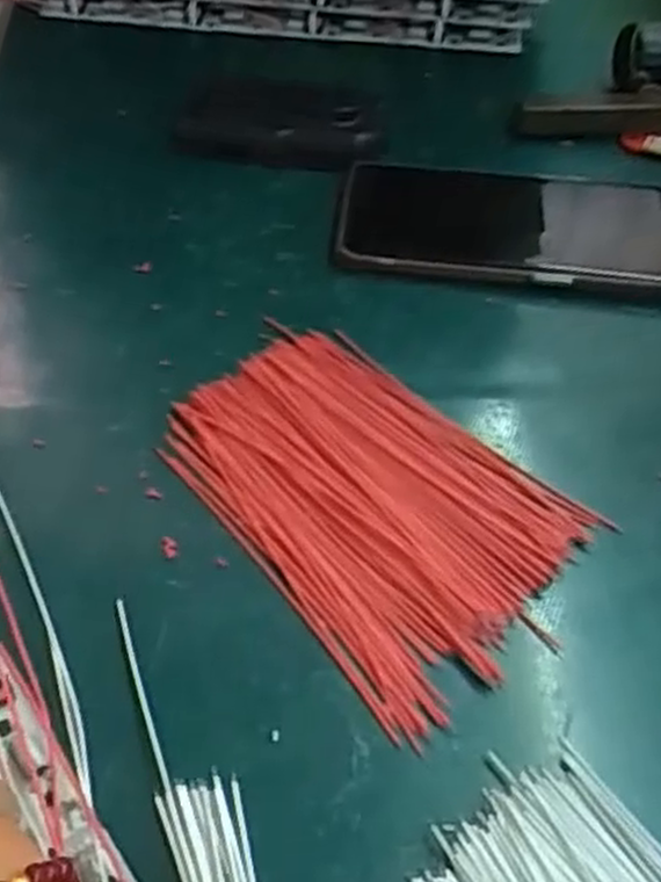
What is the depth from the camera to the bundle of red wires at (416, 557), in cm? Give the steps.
Opposite edges: (239, 363), (500, 679)
Actual size across the line of sight ≈ 15.1 cm
Size in the image = √((500 - 239)² + (679 - 363)²) = 410 px
Focal length ≈ 930 px
Depth = focal length · actual size / size in the image = 930 · 15.1 / 410 = 34.3 cm
